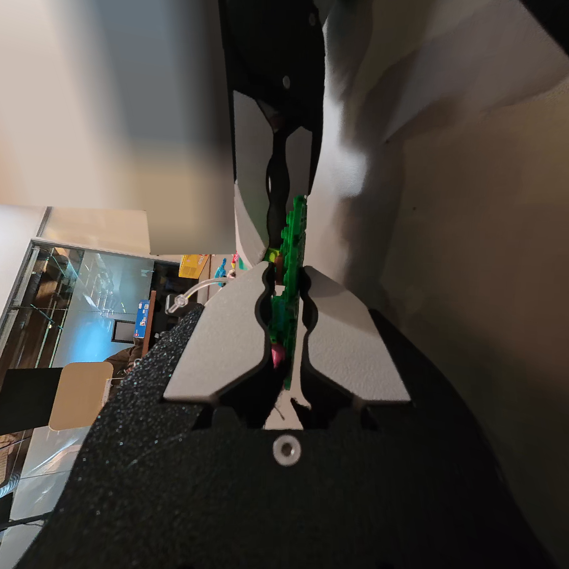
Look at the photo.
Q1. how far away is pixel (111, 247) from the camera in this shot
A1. Measured from the camera, pixel (111, 247) is 374.0 centimeters away.

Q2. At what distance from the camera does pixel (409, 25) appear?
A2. The distance from the camera to pixel (409, 25) is 14.2 centimeters.

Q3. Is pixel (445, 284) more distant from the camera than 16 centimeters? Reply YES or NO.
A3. NO

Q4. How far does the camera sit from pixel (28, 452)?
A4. The camera is separated from pixel (28, 452) by 262.8 centimeters.

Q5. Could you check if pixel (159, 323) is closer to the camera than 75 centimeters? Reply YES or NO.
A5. NO

